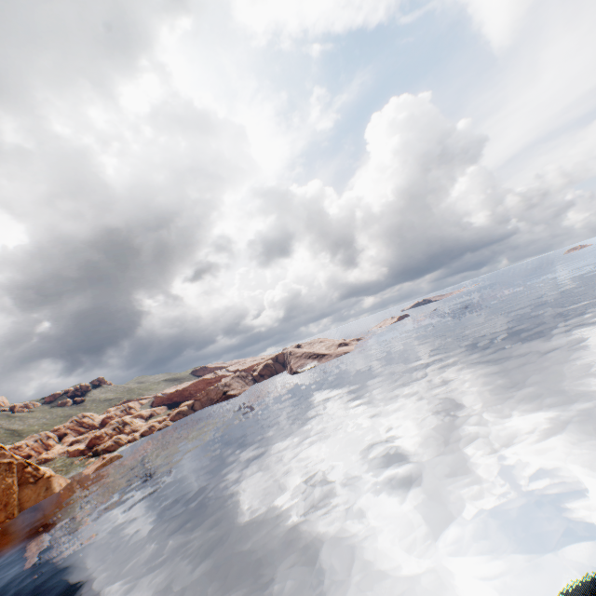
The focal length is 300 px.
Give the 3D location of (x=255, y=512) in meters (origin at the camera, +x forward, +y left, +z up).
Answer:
(32.53, 4.63, -23.43)

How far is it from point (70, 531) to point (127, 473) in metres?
22.6

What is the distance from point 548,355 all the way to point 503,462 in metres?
29.1

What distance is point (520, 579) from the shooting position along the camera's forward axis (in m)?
16.2

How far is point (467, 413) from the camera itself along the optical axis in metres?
36.9

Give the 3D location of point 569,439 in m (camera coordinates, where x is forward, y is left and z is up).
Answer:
(25.70, -23.41, -12.17)

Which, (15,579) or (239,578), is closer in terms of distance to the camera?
(239,578)

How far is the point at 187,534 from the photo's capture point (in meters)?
33.3

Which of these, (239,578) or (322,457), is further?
(322,457)

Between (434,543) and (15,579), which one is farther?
(15,579)

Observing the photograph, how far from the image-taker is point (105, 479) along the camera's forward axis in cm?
7131

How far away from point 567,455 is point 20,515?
101 m

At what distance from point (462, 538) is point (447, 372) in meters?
38.9

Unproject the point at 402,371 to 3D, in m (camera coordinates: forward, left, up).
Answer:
(68.38, -24.04, -16.77)

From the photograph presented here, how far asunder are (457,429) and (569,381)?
1511 centimetres

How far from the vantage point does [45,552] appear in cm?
4256

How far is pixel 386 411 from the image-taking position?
47625mm

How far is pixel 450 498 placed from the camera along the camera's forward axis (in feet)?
78.7

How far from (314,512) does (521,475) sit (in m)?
18.2

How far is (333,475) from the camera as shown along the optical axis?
34.1 m

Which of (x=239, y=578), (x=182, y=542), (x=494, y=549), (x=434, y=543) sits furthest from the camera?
(x=182, y=542)

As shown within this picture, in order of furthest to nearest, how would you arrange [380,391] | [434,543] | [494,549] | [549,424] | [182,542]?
[380,391] → [182,542] → [549,424] → [434,543] → [494,549]

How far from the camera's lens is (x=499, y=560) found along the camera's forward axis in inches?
696
